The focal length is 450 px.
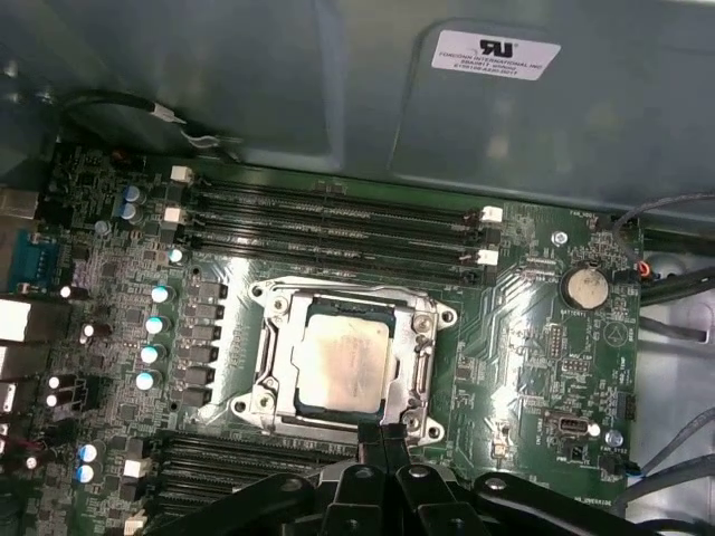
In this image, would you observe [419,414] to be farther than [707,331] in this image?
No

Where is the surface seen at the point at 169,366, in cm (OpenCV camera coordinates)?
(-9.0, 4.5, 21.4)

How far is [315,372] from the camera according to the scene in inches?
8.16

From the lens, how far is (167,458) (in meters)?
0.205

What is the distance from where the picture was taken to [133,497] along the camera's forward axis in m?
0.190

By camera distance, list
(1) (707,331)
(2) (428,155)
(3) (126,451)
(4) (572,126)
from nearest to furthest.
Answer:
(4) (572,126)
(2) (428,155)
(3) (126,451)
(1) (707,331)

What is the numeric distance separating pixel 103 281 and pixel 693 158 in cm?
25.6

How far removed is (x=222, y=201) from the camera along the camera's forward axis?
8.62 inches

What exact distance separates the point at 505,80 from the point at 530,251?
11.5 cm

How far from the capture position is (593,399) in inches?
8.48

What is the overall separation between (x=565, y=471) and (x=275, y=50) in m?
0.220

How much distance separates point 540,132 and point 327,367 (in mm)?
132

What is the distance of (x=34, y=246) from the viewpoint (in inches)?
8.40

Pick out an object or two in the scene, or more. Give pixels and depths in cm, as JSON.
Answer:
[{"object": "cpu cover", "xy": [275, 385], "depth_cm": 21.0}]

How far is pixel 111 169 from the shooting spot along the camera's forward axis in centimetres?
22.3

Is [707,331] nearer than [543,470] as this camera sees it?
No

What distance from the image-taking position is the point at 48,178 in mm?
219

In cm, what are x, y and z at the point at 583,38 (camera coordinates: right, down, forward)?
(5.4, -5.5, 10.4)
